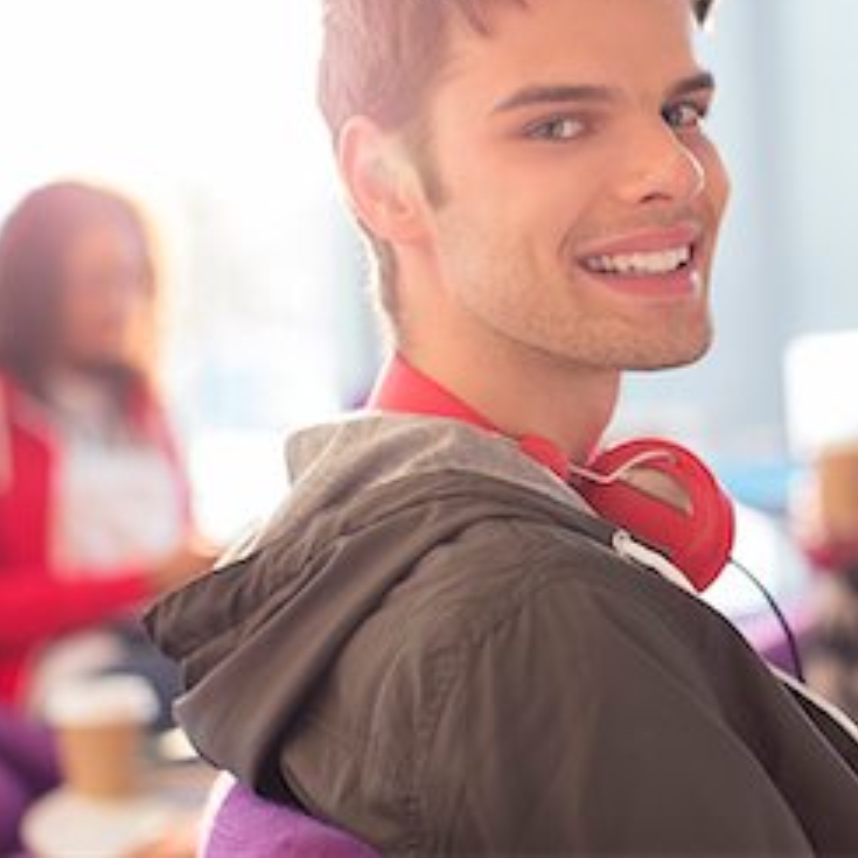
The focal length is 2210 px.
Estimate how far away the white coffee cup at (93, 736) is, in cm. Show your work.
Edges: (102, 675), (101, 799)
Real size ≈ 13.3 cm
Apparent size = √((102 − 101)² + (799 − 675)²) = 124 px
Depth = focal length × real size / apparent size = 2210 × 13.3 / 124 = 237.0 cm
